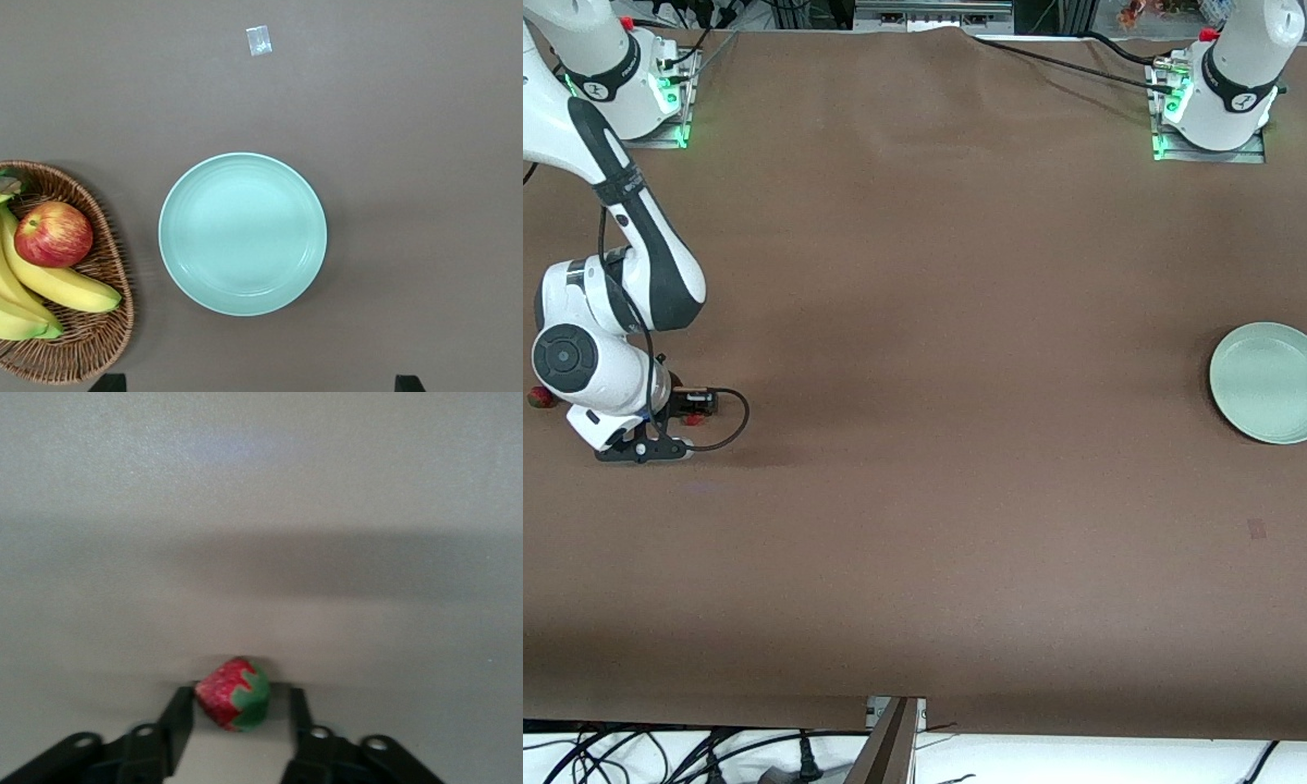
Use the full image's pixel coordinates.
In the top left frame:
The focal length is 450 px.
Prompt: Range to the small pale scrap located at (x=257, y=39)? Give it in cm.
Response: about 51.8 centimeters

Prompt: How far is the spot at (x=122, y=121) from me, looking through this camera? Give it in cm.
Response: about 54.1 centimeters

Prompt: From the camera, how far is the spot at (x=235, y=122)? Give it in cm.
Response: about 53.5 centimeters

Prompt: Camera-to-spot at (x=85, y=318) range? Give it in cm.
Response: about 57.2 centimeters

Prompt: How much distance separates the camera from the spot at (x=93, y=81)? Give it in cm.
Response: about 53.5 centimeters

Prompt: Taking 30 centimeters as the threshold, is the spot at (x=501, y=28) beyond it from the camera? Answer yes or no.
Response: yes

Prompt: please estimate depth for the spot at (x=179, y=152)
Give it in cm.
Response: about 54.3 centimeters

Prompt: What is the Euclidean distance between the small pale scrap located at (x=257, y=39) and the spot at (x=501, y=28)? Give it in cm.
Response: about 27.7 centimeters

